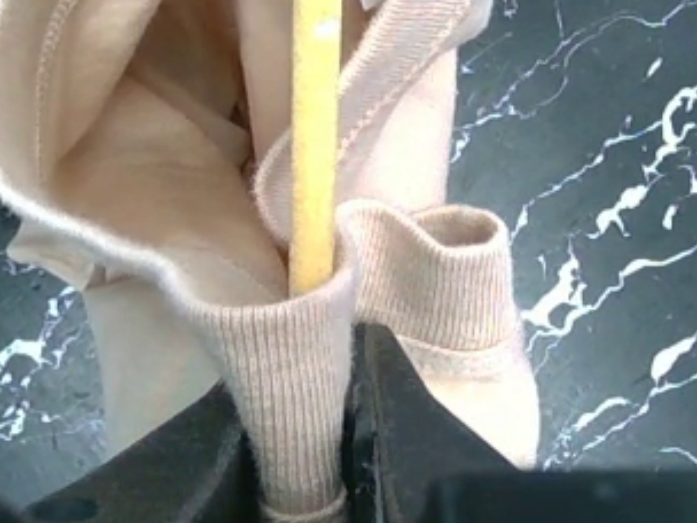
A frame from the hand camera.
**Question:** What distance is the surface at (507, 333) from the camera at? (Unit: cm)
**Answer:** 16.2 centimetres

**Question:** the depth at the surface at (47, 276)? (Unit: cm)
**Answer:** 40.1 centimetres

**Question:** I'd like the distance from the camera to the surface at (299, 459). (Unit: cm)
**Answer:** 10.6 centimetres

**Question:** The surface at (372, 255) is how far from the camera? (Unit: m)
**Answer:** 0.151 metres

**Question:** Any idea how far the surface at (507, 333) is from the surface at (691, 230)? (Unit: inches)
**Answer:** 11.1 inches

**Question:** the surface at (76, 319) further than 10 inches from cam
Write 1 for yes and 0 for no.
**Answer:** 1

